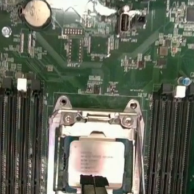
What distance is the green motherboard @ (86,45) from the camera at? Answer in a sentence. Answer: From the viewpoint of this photo, the green motherboard @ (86,45) is 179 mm away.
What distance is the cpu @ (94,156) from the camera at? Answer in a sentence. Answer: From the viewpoint of this photo, the cpu @ (94,156) is 176 mm away.
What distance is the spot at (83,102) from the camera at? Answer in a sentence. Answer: From the viewpoint of this photo, the spot at (83,102) is 182 mm away.
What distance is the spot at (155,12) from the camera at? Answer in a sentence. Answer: From the viewpoint of this photo, the spot at (155,12) is 184 mm away.
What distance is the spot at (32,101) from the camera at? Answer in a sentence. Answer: From the viewpoint of this photo, the spot at (32,101) is 174 mm away.
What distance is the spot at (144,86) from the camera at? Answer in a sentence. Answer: From the viewpoint of this photo, the spot at (144,86) is 186 mm away.
